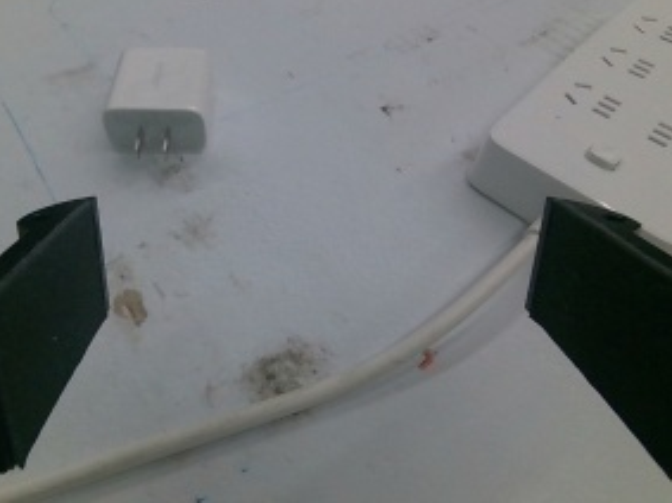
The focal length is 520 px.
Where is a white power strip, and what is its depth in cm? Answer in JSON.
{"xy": [628, 136], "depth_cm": 22.4}
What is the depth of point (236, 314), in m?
0.201
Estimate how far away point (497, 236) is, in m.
0.227
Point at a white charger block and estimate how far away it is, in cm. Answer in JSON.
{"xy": [160, 105], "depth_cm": 23.3}
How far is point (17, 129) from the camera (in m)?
0.262
